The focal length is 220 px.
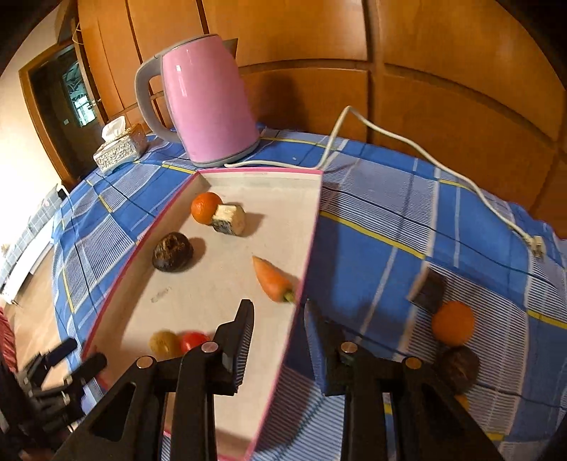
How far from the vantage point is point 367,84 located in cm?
27.8

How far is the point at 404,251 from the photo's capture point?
8.04 inches

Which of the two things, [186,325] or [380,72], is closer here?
[186,325]

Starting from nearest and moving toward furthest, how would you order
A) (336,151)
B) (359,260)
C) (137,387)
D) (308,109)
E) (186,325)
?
(137,387)
(186,325)
(359,260)
(336,151)
(308,109)

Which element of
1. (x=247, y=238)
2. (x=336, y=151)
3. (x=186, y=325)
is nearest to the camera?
(x=186, y=325)

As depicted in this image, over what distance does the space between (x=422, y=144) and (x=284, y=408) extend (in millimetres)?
427

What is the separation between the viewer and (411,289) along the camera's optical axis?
0.18 meters

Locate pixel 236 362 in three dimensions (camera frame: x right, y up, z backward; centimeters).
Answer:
(-1.5, -4.2, -7.0)

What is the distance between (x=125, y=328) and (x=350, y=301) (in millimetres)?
228

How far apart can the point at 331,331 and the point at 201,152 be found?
35.4cm

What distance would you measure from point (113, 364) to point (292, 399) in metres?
0.18

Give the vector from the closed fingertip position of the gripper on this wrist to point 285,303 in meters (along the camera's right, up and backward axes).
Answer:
(0.004, -0.011, -0.050)

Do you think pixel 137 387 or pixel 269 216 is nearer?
pixel 137 387

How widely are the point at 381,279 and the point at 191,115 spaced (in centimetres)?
35.2

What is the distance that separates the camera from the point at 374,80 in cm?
26.7

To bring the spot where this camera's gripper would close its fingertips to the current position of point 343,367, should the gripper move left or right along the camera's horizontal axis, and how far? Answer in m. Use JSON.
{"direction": "right", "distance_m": 0.023}

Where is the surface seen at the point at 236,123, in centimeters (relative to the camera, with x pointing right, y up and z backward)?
(-7.0, 20.4, -31.4)

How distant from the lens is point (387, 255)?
0.670ft

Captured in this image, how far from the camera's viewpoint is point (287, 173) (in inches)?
10.37

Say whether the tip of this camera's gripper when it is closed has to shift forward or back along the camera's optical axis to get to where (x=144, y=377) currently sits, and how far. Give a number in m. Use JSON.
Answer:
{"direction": "back", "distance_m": 0.074}

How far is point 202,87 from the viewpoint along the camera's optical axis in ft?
0.82

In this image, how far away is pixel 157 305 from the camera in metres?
0.19

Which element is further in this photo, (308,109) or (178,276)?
(308,109)

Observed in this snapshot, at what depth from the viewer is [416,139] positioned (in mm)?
298

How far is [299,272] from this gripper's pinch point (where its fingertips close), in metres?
0.07

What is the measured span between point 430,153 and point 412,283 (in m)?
0.27

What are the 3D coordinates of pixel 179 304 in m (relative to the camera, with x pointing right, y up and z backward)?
(-0.096, -0.055, -0.191)
